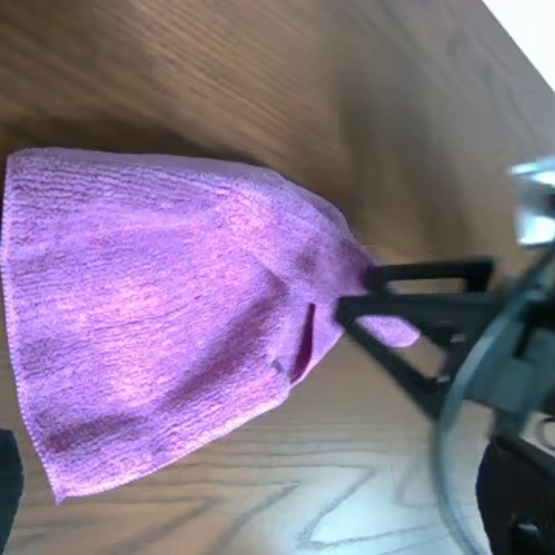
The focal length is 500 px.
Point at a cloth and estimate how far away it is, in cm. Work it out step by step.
Location: (184, 262)
Edges: (175, 157), (205, 442)
Size in pixels = √((205 - 175)² + (442 - 157)²) = 287 px
Physical size ≈ 17.1 cm
Depth = focal length × physical size / size in pixels = 500 × 17.1 / 287 = 29.8 cm
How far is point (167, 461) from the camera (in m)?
0.295
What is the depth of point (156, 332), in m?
0.285
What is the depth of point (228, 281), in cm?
31.6
